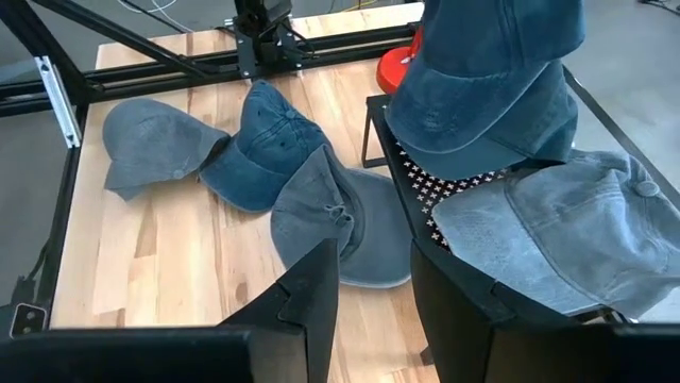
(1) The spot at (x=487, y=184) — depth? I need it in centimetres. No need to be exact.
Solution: Close to 37cm.
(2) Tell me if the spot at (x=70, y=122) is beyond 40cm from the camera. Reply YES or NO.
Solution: YES
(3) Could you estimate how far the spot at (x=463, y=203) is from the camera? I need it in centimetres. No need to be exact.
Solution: That's 35cm.
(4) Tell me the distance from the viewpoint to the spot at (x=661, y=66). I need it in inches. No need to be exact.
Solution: It's 83in away.
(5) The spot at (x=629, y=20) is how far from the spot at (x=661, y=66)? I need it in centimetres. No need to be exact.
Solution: About 48cm apart.
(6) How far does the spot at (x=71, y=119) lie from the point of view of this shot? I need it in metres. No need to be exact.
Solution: It's 0.61m away.
